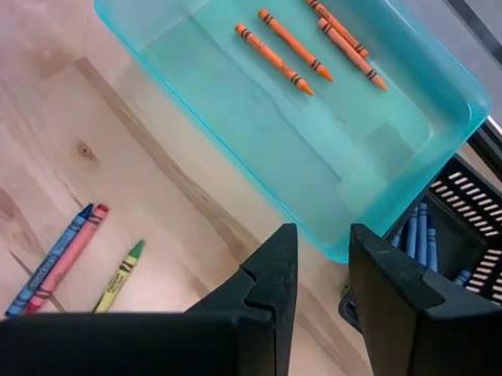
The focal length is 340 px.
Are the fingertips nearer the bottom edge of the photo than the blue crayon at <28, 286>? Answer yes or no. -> no
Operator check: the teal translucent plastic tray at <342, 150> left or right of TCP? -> right
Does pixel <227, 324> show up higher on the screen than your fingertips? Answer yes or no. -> no
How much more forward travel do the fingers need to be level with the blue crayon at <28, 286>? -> around 10.2 cm
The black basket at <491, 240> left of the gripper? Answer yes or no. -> no
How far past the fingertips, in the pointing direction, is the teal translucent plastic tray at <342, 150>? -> around 20.4 cm
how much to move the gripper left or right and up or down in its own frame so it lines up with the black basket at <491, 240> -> right 16.5 cm, down 9.9 cm
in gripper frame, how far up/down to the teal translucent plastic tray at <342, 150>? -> down 2.3 cm
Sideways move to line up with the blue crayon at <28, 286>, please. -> left 20.1 cm
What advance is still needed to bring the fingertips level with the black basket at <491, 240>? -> around 17.5 cm
